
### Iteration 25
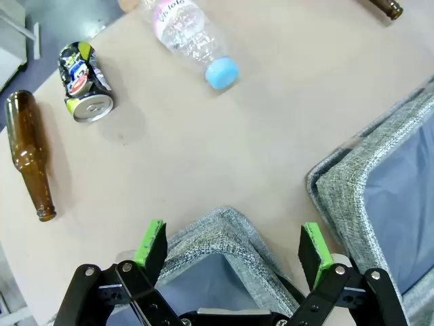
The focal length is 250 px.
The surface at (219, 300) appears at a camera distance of 23.7 cm.

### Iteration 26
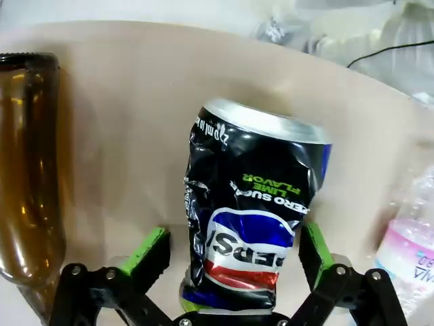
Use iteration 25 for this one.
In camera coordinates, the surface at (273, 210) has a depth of 24.9 cm.
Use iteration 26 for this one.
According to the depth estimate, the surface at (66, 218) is 13.1 cm from the camera.
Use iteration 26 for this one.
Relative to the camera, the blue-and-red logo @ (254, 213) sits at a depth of 9.2 cm.
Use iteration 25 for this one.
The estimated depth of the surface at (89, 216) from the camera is 26.0 cm.
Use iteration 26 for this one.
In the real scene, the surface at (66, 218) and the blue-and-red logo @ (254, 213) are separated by 11.3 cm, point to point.
